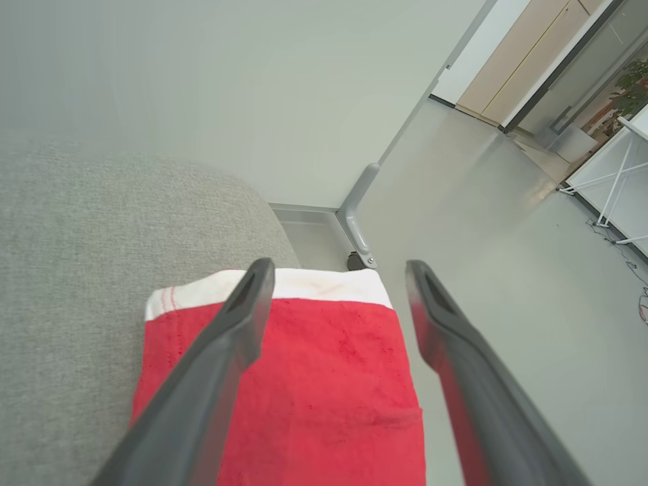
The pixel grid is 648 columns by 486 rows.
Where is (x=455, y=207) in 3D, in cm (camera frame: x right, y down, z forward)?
(69.1, -18.5, 173.3)

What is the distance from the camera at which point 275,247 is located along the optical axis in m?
0.30

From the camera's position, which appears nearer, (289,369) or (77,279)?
(289,369)

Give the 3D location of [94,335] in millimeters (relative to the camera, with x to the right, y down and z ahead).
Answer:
(-120, 49, 173)

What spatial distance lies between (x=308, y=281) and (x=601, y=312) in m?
2.05

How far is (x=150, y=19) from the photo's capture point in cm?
43.4

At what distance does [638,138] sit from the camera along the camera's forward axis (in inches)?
93.51

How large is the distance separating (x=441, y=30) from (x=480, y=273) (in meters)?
1.04

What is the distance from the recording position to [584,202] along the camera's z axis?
2815 mm

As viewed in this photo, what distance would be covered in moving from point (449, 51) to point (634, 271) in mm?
2663

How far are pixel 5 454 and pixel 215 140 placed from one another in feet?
1.83

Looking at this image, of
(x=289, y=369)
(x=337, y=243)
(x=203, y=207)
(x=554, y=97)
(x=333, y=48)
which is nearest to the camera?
(x=289, y=369)

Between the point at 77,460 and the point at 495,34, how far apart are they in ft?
11.83

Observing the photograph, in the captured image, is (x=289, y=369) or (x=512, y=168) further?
(x=512, y=168)

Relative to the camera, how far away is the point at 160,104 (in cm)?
52.5

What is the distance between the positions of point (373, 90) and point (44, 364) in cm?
66.3

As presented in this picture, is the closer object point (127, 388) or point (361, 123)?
point (127, 388)

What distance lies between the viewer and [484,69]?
3013mm

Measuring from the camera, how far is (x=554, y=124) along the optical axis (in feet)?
11.54

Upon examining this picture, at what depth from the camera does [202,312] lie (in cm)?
16.7

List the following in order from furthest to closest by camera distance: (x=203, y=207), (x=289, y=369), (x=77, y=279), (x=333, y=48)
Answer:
1. (x=333, y=48)
2. (x=203, y=207)
3. (x=77, y=279)
4. (x=289, y=369)

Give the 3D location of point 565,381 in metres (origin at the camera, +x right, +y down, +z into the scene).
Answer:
(0.847, 0.488, 1.141)

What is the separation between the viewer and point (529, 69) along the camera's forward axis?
3.10 metres
